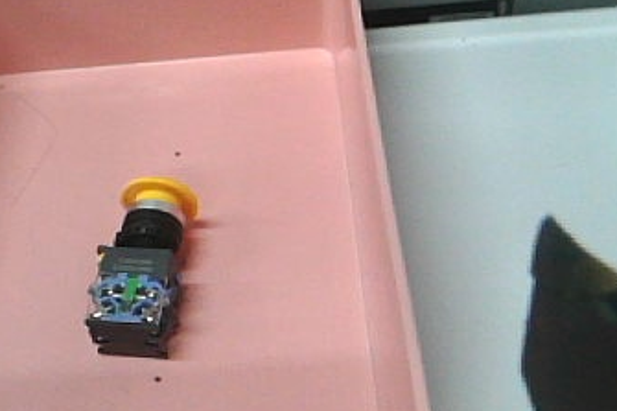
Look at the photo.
The gap between the jaw tips and the pink box near x=43, y=67 is about 45 cm.
